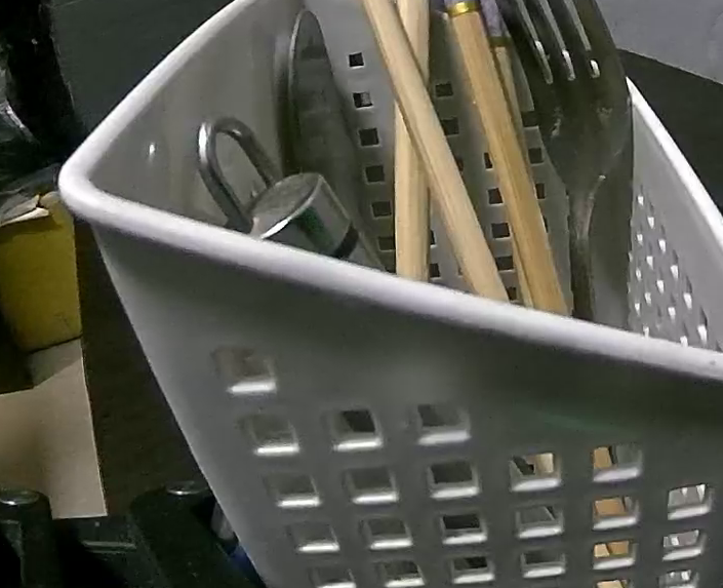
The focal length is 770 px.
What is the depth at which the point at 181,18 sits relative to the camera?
107.5 centimetres

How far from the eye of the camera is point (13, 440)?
1.506 meters

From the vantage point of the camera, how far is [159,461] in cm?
29.6

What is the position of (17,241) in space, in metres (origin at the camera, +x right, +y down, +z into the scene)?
(-0.766, -0.107, 1.573)

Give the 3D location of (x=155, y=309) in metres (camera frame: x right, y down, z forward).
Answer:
(-0.026, 0.002, 0.094)

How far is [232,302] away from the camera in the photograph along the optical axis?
0.091 m

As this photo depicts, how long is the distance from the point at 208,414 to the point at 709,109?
0.495m

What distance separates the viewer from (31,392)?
163.6 centimetres

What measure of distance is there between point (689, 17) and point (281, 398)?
1.870ft

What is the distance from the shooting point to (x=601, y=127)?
144mm

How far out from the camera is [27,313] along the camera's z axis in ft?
5.451

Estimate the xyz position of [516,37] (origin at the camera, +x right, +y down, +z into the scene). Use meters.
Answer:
(0.029, -0.050, 0.141)

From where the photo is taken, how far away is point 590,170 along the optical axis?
0.146 meters

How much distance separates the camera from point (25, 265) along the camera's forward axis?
1605mm
